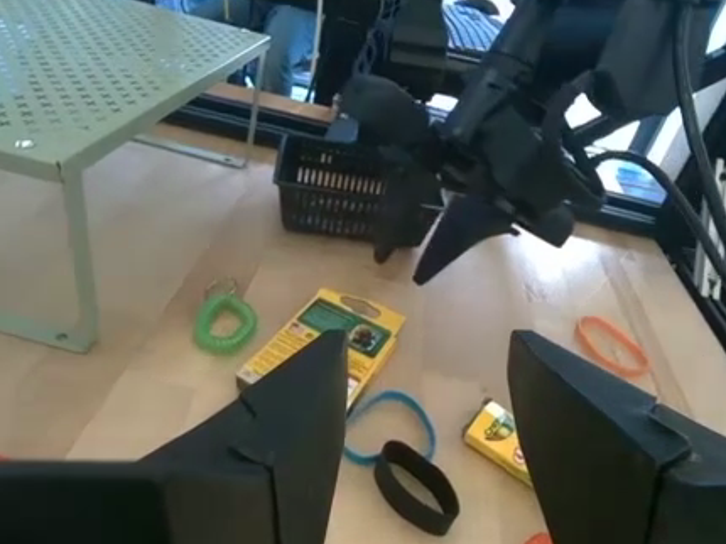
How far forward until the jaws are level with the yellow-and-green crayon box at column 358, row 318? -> 265 millimetres
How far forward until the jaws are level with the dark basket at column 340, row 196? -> 363 millimetres
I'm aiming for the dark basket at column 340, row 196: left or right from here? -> left
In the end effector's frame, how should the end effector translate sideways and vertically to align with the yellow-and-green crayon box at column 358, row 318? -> 24 millimetres to the left, then 121 millimetres down
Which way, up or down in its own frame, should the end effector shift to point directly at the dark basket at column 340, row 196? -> down
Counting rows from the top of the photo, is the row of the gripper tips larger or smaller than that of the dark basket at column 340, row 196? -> larger
